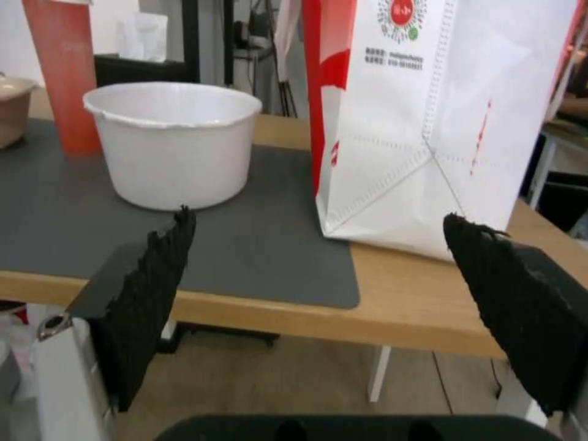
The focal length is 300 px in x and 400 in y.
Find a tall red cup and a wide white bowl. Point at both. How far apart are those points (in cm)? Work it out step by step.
Tall red cup: pixel (61, 74), depth ≈ 44.3 cm
Wide white bowl: pixel (174, 141), depth ≈ 33.4 cm
Difference in the image plane ≈ 23.5 cm
Depth difference = 44.3 - 33.4 = 10.9 cm
Straight-line distance = sqrt(difference in the image plane^2 + depth difference^2) = sqrt(23.5^2 + 10.9^2) = 25.9 cm
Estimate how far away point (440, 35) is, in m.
0.288
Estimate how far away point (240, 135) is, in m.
0.378
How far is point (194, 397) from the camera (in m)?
1.125
